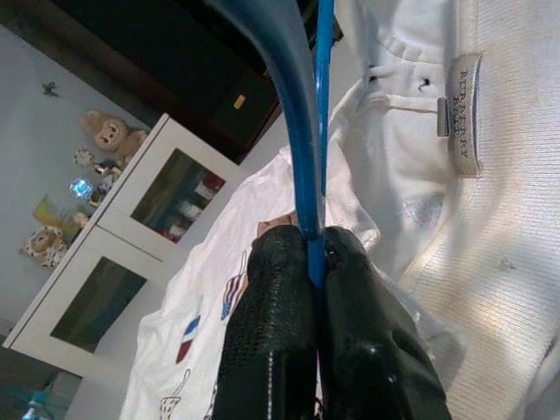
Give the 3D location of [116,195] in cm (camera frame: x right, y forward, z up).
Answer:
(-46.8, 105.8, 4.2)

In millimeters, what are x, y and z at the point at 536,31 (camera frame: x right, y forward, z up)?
(93, 134, 65)

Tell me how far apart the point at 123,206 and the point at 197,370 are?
32.98 inches

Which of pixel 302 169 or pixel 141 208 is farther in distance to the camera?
pixel 141 208

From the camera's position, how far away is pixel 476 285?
0.423 feet

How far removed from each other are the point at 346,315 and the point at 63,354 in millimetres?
1179

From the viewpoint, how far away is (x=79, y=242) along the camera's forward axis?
102.2 centimetres

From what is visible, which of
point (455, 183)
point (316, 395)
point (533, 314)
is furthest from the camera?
point (455, 183)

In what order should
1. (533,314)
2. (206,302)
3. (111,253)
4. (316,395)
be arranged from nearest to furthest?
(316,395) → (533,314) → (206,302) → (111,253)

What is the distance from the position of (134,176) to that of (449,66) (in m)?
1.044

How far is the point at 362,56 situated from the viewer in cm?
17.8

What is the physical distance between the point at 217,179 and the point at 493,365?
111.6cm

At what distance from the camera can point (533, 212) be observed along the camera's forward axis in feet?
0.419

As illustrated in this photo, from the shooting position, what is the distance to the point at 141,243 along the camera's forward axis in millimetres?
1087

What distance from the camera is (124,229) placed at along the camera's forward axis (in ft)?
3.501

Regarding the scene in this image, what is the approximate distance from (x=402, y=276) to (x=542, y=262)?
51 millimetres

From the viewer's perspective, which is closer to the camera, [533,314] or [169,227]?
[533,314]

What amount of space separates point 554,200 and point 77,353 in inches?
46.29

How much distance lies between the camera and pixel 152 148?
1094 millimetres

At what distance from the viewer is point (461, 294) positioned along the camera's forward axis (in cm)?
13.1

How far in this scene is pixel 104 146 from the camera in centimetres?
133.1

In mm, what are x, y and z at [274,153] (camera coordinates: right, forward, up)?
(-9, 583, 89)

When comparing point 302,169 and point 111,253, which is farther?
point 111,253
